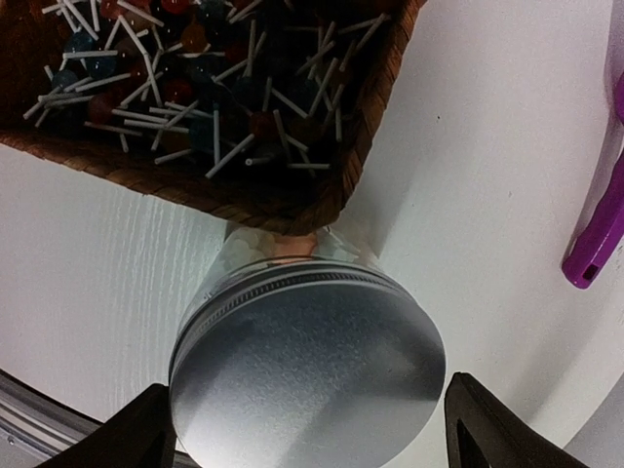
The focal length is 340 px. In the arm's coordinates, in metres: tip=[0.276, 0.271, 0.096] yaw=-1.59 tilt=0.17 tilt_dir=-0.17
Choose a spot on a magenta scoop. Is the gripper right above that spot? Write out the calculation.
Magenta scoop: pixel (597, 243)
Spot straight below the gripper: (303, 405)
Offset right in the picture ≈ 0.198 m
Offset up in the picture ≈ 0.022 m
Picture right, in the arm's axes = (cos(yaw), sin(yaw)) = (cos(-1.59), sin(-1.59)) = (-0.019, -1.000)
Picture up, in the arm's axes = (-sin(yaw), cos(yaw)) = (1.000, -0.019)
Move = offset right × picture right + offset up × picture up = 0.198 × (-0.019, -1.000) + 0.022 × (1.000, -0.019) = (0.018, -0.198) m
Target = tip + move = (0.276, 0.271) + (0.018, -0.198) = (0.294, 0.073) m
Length of the move = √(0.018² + (-0.198)²) = 0.199 m
Lined up (within 0.02 m)? 0.199 ≥ 0.02, so no
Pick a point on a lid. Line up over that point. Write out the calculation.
Lid: pixel (308, 366)
Spot straight below the gripper: (303, 405)
Offset right in the picture ≈ 0.002 m
Offset up in the picture ≈ 0.020 m
Picture right, in the arm's axes = (cos(yaw), sin(yaw)) = (cos(-1.59), sin(-1.59)) = (-0.019, -1.000)
Picture up, in the arm's axes = (-sin(yaw), cos(yaw)) = (1.000, -0.019)
Move = offset right × picture right + offset up × picture up = 0.002 × (-0.019, -1.000) + 0.020 × (1.000, -0.019) = (0.020, -0.002) m
Target = tip + move = (0.276, 0.271) + (0.020, -0.002) = (0.296, 0.269) m
Length of the move = √(0.020² + (-0.002)²) = 0.02010 m
Lined up already (within 0.02 m)? 0.02010 ≥ 0.02, so no
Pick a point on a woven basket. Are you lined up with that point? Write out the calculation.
Woven basket: pixel (100, 160)
Spot straight below the gripper: (303, 405)
Offset right in the picture ≈ -0.067 m
Offset up in the picture ≈ 0.074 m
Picture right, in the arm's axes = (cos(yaw), sin(yaw)) = (cos(-1.59), sin(-1.59)) = (-0.019, -1.000)
Picture up, in the arm's axes = (-sin(yaw), cos(yaw)) = (1.000, -0.019)
Move = offset right × picture right + offset up × picture up = -0.067 × (-0.019, -1.000) + 0.074 × (1.000, -0.019) = (0.075, 0.066) m
Target = tip + move = (0.276, 0.271) + (0.075, 0.066) = (0.351, 0.337) m
Length of the move = √(0.075² + 0.066²) = 0.100 m
Lined up (within 0.02 m)? 0.100 ≥ 0.02, so no
